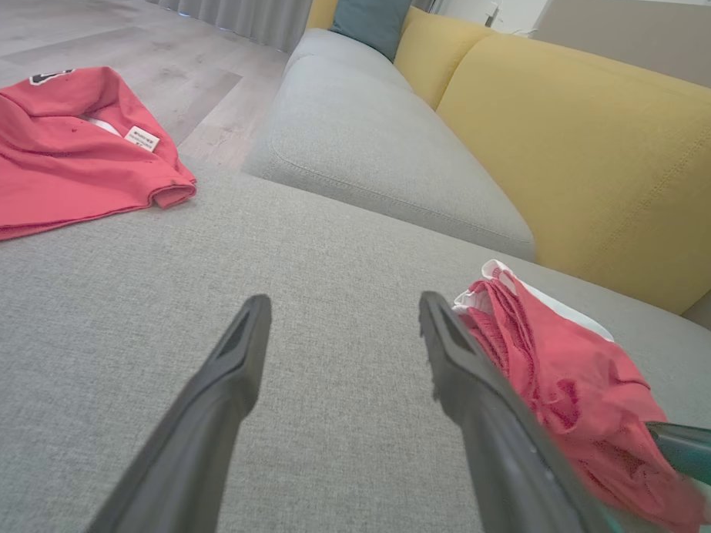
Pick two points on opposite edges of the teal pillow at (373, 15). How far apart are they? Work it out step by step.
Physical size ≈ 44.2 cm
Edges: (336, 4), (402, 24)
Size in the image = sqrt((402 - 336)^2 + (24 - 4)^2) = 69 px
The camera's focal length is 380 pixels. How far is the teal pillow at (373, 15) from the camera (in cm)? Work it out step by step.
Distance = focal length * physical size / size in the image = 380 * 44.2 / 69 = 243.4 cm
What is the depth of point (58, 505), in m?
0.146
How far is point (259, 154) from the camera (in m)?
0.633
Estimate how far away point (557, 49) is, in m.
0.982
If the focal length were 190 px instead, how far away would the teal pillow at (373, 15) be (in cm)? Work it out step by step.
Distance = focal length * physical size / size in the image = 190 * 44.2 / 69 = 121.7 cm
